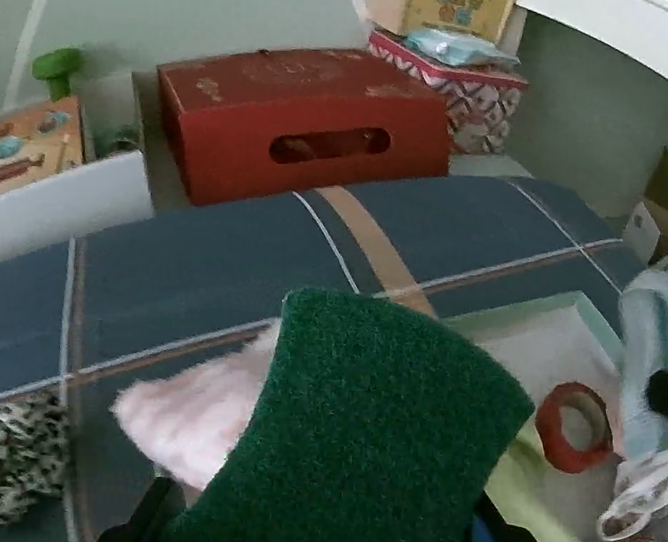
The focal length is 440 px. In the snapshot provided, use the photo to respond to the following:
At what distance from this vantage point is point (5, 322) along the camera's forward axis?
25.2cm

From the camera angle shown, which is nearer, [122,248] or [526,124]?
[122,248]

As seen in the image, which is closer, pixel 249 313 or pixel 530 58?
pixel 249 313

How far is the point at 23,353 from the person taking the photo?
0.767 ft

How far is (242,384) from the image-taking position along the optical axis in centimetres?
15.5

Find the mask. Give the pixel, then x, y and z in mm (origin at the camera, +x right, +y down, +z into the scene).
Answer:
(664,359), at (141, 28, 145)

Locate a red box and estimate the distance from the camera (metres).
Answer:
(308, 117), 0.465 metres

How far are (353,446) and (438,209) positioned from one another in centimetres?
32.7

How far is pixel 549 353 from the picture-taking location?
27.2 centimetres

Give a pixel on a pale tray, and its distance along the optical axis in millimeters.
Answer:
(550, 313), 283 millimeters

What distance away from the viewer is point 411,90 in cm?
53.2

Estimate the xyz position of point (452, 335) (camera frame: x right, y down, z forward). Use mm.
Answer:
(32, 16, 113)

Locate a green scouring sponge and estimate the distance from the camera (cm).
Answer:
[351, 494], 8.6 cm

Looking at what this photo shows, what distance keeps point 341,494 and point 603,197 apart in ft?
5.047

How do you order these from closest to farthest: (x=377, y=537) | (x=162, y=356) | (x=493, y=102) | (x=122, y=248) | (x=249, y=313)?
(x=377, y=537), (x=162, y=356), (x=249, y=313), (x=122, y=248), (x=493, y=102)

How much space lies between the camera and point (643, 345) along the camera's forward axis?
0.502ft

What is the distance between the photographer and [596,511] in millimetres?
191

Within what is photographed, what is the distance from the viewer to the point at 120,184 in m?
0.363

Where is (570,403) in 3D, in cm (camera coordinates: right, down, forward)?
(15.2, 7.6, 24.1)

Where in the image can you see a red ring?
[575, 426]

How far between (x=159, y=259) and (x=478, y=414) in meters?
0.271

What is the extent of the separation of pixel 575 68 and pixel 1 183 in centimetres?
114.1

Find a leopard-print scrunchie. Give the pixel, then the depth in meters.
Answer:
(5,459), 0.143 meters
